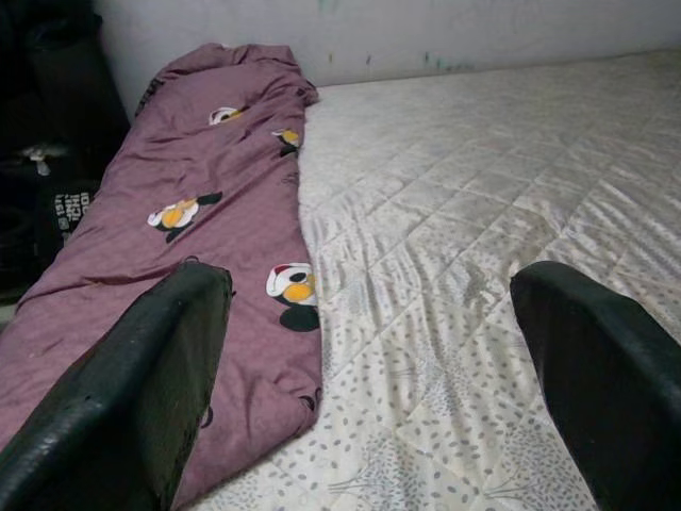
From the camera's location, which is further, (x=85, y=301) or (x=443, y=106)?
(x=443, y=106)

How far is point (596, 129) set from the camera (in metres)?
0.970

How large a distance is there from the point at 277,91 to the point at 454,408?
96.7 cm

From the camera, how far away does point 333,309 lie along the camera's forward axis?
1.931ft

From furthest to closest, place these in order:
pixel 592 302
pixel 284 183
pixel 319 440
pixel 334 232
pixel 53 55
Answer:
1. pixel 53 55
2. pixel 284 183
3. pixel 334 232
4. pixel 319 440
5. pixel 592 302

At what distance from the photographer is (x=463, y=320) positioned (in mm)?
551

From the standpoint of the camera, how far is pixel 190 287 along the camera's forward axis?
80 millimetres

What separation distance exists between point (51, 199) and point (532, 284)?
1278mm

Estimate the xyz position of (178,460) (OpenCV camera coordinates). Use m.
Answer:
(-0.028, 0.036, 0.074)

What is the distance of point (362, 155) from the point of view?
0.948 meters

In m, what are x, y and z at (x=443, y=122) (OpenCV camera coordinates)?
(0.248, -0.315, 1.057)

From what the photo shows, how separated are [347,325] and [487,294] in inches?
7.68

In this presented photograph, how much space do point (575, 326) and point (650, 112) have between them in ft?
4.012

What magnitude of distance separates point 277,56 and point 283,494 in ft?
3.817

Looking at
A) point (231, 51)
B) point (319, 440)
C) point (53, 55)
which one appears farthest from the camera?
point (231, 51)

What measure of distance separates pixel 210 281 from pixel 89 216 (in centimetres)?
86.4

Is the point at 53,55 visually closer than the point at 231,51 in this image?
Yes

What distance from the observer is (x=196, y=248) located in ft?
2.244

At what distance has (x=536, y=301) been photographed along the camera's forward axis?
0.092 metres

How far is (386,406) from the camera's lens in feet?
1.532

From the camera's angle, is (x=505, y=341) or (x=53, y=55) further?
(x=53, y=55)

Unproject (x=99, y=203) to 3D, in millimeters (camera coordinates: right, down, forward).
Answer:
(-477, -94, 849)

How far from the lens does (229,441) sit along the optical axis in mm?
408
